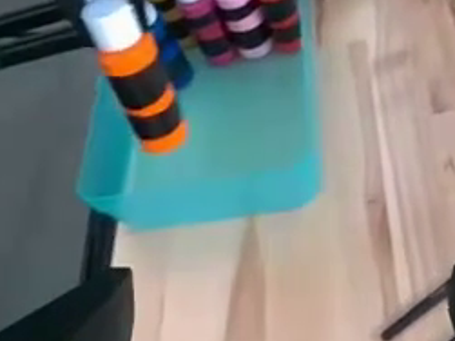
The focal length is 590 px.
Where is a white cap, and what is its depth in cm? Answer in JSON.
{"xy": [109, 13], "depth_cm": 30.5}
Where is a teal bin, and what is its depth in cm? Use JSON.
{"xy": [238, 91], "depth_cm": 54.8}
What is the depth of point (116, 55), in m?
0.320
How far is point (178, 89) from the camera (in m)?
0.573
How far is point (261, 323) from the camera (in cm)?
42.1
